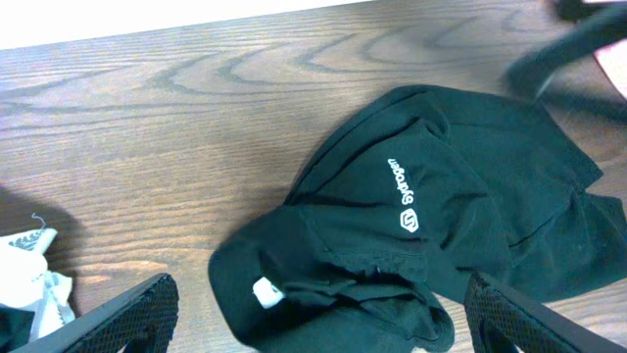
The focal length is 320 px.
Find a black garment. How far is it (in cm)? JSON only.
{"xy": [438, 194], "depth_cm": 36.0}
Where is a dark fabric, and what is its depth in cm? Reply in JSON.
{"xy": [16, 319], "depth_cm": 26.2}
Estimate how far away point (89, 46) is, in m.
0.454
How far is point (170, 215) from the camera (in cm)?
37.0
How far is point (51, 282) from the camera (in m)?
0.325
